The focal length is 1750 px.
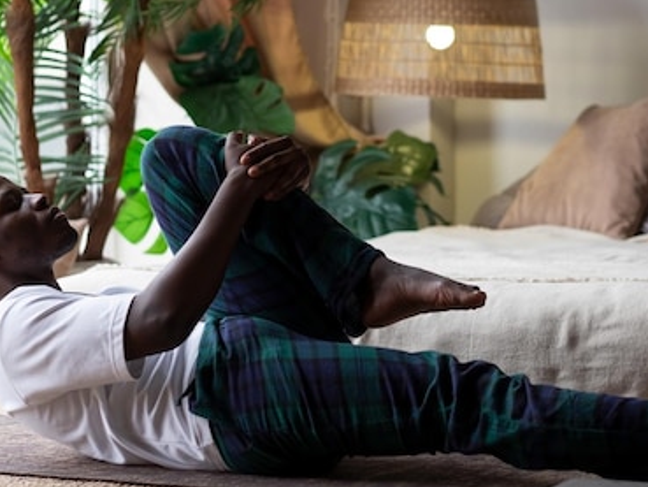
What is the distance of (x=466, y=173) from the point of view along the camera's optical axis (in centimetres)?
590

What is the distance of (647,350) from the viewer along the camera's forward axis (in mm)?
3047

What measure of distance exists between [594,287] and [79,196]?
7.31ft

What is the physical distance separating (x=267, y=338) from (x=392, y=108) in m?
3.23

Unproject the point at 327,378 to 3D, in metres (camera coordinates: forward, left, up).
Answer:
(2.60, -0.01, -0.20)

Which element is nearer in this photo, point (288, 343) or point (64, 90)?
point (288, 343)

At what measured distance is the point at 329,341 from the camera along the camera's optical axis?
2720 millimetres

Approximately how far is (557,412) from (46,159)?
257 centimetres

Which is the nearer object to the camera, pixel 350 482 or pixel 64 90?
pixel 350 482

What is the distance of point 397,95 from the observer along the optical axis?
5.39 m

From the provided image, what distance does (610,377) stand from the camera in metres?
3.07

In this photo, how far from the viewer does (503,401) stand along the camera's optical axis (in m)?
2.51

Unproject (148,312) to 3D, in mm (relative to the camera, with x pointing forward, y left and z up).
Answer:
(2541, 253, -99)

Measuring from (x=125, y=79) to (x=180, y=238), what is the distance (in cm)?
205

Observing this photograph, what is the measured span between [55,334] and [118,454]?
0.34m

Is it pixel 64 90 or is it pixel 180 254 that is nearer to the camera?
pixel 180 254

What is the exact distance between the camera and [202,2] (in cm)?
529

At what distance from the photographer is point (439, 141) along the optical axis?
581 centimetres

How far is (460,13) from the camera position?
5205mm

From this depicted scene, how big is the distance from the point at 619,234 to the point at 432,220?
32.6 inches

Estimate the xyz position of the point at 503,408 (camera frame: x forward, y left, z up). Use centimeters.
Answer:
(250, -26, -24)
